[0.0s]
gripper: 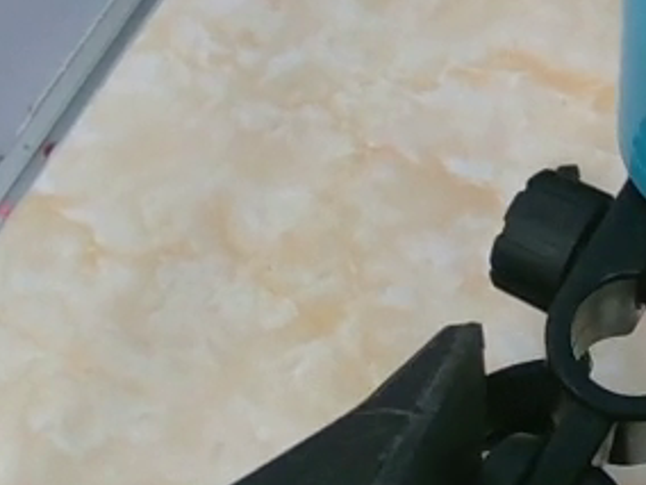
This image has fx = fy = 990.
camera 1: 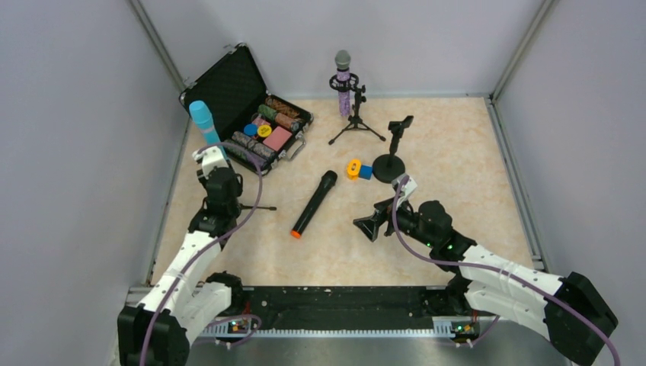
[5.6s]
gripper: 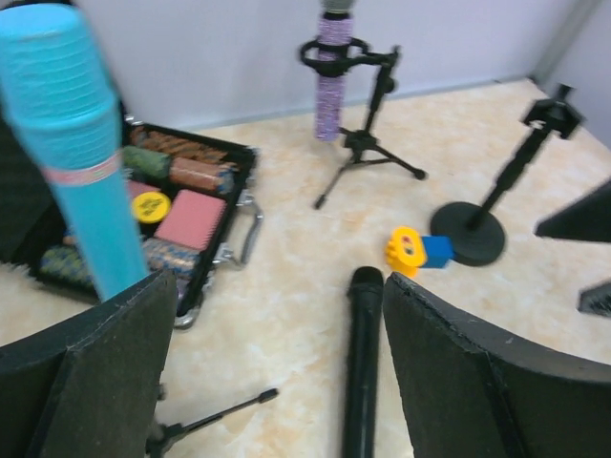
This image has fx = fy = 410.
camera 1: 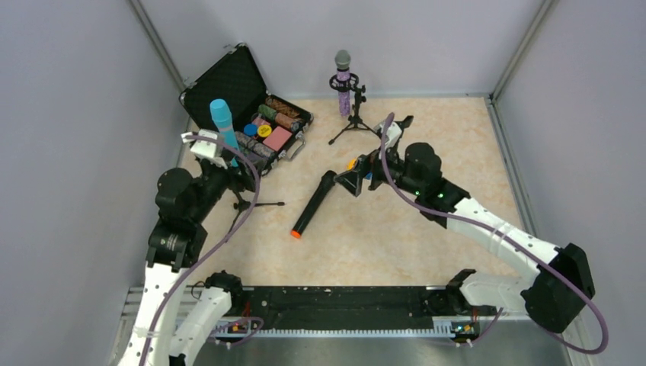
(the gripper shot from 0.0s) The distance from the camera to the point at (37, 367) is 35 centimeters.
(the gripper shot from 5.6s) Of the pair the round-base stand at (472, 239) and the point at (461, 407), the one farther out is the round-base stand at (472, 239).
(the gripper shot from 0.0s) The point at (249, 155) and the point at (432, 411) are 25 centimeters apart.
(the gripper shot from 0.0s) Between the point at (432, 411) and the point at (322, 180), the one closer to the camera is the point at (432, 411).
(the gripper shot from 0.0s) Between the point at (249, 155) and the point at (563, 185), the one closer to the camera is the point at (563, 185).
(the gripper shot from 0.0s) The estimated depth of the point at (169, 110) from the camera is 37 centimeters.
